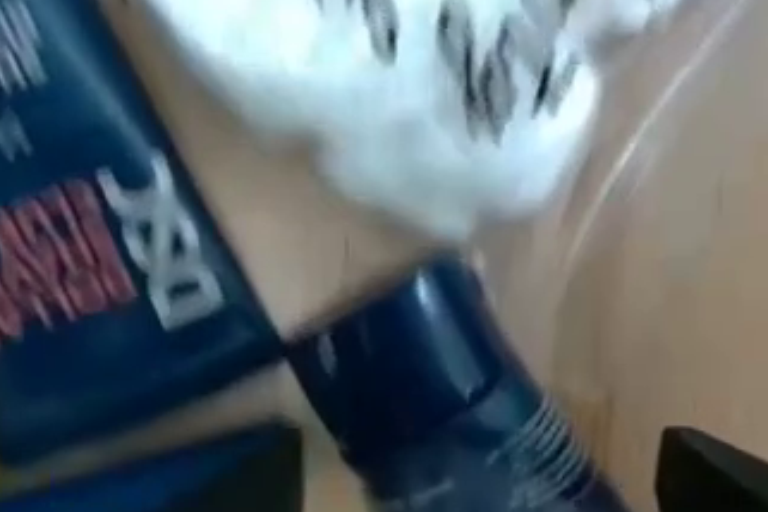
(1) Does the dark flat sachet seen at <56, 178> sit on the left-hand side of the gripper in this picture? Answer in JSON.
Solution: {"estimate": true}
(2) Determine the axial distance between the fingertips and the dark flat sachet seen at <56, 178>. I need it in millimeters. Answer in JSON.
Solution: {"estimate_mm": 9}
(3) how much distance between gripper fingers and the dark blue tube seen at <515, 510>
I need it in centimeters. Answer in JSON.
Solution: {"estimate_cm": 1.0}
